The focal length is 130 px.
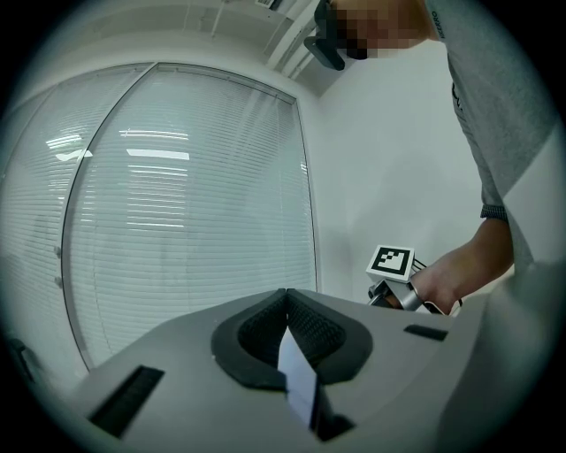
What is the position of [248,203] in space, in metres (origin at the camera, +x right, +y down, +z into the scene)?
(-0.144, -0.082, 0.536)

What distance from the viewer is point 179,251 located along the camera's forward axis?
372mm

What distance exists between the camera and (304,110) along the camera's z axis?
94.2cm

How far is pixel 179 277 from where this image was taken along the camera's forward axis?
353 mm

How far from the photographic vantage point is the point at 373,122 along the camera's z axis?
61.9 centimetres

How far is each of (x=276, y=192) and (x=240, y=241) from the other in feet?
0.926

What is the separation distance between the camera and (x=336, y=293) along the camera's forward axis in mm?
660

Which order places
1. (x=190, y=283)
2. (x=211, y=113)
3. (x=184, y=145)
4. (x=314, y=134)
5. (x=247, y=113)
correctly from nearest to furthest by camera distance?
(x=190, y=283)
(x=184, y=145)
(x=211, y=113)
(x=247, y=113)
(x=314, y=134)

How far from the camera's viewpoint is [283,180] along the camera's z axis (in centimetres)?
66.1

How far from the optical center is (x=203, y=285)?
385 mm

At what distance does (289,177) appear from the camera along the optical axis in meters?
0.686

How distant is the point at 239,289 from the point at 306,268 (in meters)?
0.318

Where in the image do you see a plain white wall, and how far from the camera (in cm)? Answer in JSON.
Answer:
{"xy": [389, 159], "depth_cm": 56.7}

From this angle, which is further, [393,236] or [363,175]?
[363,175]

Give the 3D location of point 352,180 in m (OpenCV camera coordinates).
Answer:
(0.443, -0.281, 0.777)

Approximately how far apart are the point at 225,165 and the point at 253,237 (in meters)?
0.329

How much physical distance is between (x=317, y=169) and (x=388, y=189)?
436mm

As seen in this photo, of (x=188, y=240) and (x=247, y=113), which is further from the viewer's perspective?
(x=247, y=113)
